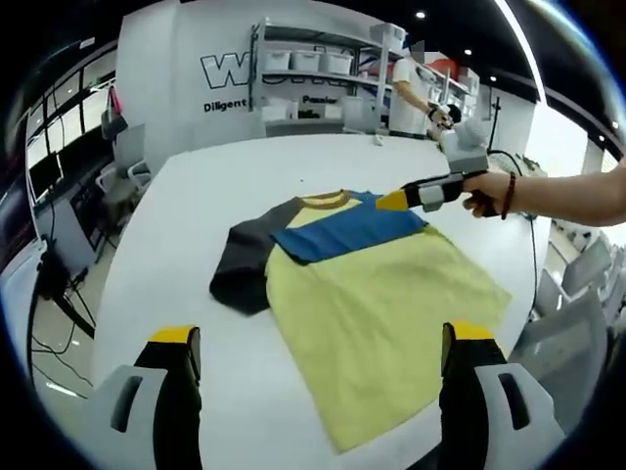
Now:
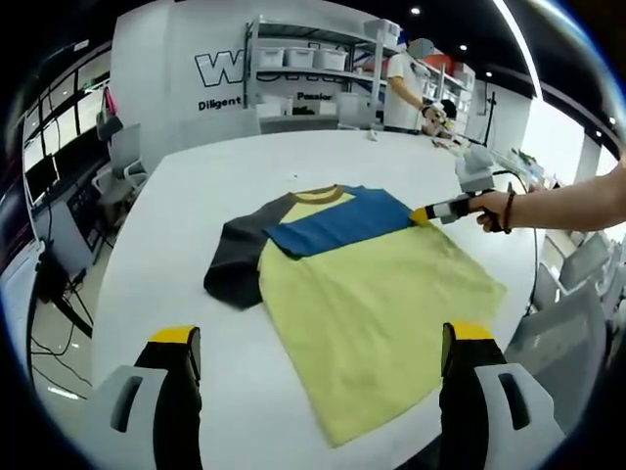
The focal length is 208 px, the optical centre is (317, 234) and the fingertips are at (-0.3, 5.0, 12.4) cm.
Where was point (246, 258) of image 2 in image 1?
[253, 264]
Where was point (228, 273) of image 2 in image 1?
[234, 278]
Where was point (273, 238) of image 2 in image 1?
[280, 243]
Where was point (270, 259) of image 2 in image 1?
[277, 264]
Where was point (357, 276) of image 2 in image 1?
[364, 283]
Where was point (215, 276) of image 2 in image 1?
[221, 281]
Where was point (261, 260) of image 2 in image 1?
[268, 266]
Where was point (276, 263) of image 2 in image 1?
[283, 269]
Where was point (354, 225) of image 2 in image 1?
[361, 231]
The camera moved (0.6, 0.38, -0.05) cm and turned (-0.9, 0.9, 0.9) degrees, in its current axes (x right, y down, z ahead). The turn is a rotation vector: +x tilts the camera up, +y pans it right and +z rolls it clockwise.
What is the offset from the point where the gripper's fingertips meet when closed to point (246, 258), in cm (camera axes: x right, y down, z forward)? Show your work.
Same point in image 1: (253, 264)
Lens distortion: small
Without the rotation = (253, 264) rotated by (0.9, -0.9, -0.9) degrees = (250, 262)
Disparity in x = 250 − 246 = 4 px, too small to triangulate
Depth by eye ≈ 27.9 cm
Right of the camera ≈ -10.0 cm
Down from the camera ≈ 3.4 cm
Offset = (right, down, depth) − fingertips = (-10.0, 3.4, 27.9) − (-0.3, 5.0, 12.4) = (-9.7, -1.6, 15.5) cm
Between the fingers? no
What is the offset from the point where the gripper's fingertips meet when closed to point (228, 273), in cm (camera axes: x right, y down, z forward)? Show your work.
Same point in image 1: (234, 278)
Lens distortion: small
Without the rotation = (234, 278) rotated by (0.9, -0.9, -0.9) degrees = (231, 276)
Disparity in x = 231 − 228 = 3 px, too small to triangulate
Depth by eye ≈ 25.2 cm
Right of the camera ≈ -11.8 cm
Down from the camera ≈ 5.1 cm
Offset = (right, down, depth) − fingertips = (-11.8, 5.1, 25.2) − (-0.3, 5.0, 12.4) = (-11.5, 0.1, 12.8) cm
Between the fingers? no
